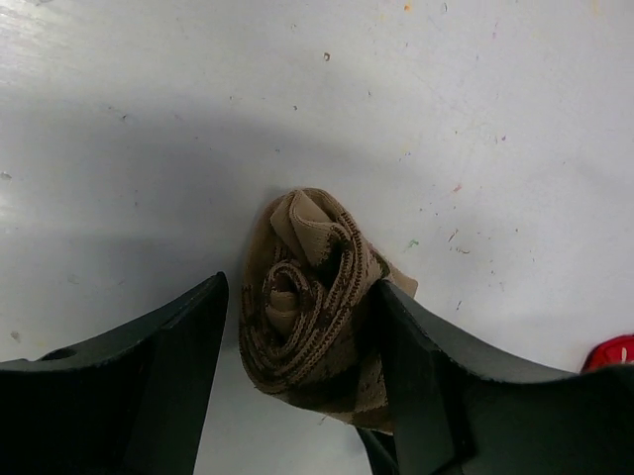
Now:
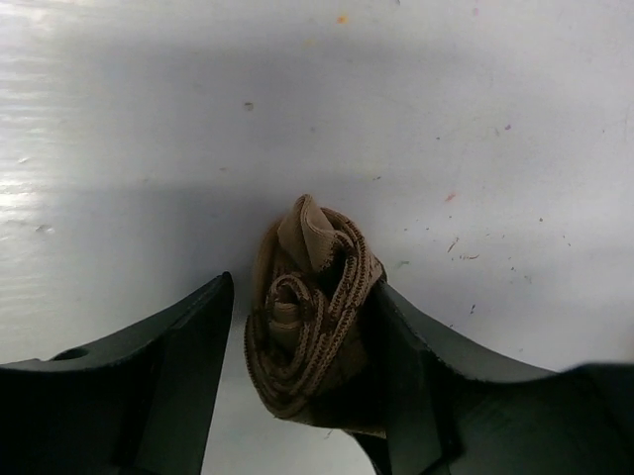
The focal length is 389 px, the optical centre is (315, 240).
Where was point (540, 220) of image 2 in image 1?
[518, 228]
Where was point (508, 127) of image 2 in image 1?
[504, 138]
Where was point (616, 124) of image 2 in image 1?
[573, 158]
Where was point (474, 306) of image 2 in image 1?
[460, 301]
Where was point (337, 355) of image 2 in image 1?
moved
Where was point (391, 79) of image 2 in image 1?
[431, 70]
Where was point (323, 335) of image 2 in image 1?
moved
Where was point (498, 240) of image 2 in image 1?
[486, 240]
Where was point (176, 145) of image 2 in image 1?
[262, 76]
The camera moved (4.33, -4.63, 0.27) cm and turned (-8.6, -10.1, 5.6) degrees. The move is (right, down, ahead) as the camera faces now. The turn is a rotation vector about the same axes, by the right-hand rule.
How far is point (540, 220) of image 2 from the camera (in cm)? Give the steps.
Match in image 1: (518, 228)
Lens distortion: small
Corrected for the turn = (518, 228) rotated by (8.6, 10.1, -5.6) degrees = (615, 137)
Parallax in y = 137 − 220 = -83 px
Pixels from centre = 137 − 240 = -103 px
Depth = (focal length × move down − pixels from centre × move ahead) ÷ parallax = (389 × (-4.63) − (-103) × 0.27) ÷ (-83) = (-1801.07 − (-27.81)) ÷ (-83) = -1773.26 ÷ (-83) = 21.4 cm
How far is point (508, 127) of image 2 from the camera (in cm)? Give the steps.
Match in image 1: (504, 138)
Lens distortion: small
Corrected for the turn = (504, 138) rotated by (8.6, 10.1, -5.6) degrees = (597, 31)
Parallax in y = 31 − 127 = -96 px
Pixels from centre = 31 − 240 = -209 px
Depth = (focal length × move down − pixels from centre × move ahead) ÷ parallax = (389 × (-4.63) − (-209) × 0.27) ÷ (-96) = (-1801.07 − (-56.43)) ÷ (-96) = -1744.64 ÷ (-96) = 18.2 cm
